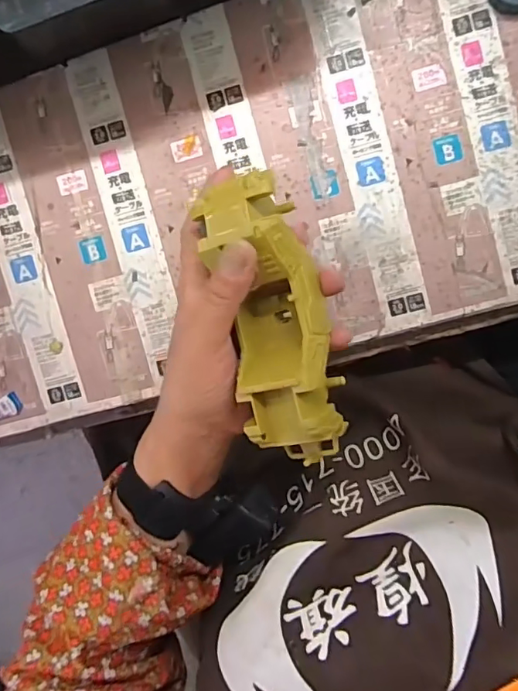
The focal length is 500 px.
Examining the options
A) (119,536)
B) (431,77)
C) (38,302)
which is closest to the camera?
(119,536)

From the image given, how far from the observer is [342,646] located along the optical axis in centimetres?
25.8

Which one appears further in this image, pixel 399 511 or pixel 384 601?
pixel 399 511

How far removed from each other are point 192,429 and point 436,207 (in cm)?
24.3

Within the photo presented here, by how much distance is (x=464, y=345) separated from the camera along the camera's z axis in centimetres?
45.3

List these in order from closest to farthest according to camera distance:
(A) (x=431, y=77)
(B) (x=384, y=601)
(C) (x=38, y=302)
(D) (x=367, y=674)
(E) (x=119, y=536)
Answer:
(D) (x=367, y=674), (B) (x=384, y=601), (E) (x=119, y=536), (A) (x=431, y=77), (C) (x=38, y=302)

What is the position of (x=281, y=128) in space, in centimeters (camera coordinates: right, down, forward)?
(1.7, -16.7, 37.1)

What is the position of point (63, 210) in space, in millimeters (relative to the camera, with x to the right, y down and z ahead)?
(-157, -109, 395)

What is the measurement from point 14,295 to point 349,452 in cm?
29.6

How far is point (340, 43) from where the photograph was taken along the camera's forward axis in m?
0.36

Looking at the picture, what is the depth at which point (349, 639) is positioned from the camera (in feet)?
0.85

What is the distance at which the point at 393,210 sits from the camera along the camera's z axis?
37.2 cm

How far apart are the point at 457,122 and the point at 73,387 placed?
0.37 metres

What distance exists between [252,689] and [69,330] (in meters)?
0.28

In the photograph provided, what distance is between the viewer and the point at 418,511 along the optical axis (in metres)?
0.31

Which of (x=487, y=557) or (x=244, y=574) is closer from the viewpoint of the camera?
(x=487, y=557)

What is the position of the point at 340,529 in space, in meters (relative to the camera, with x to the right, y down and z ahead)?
(0.053, 0.119, 0.329)

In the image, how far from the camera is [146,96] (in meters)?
0.38

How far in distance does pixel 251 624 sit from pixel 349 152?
32.0 cm

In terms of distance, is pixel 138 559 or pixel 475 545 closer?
pixel 475 545

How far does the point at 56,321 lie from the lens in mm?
410

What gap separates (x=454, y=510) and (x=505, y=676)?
0.09 metres

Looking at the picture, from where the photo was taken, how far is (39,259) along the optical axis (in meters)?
0.40
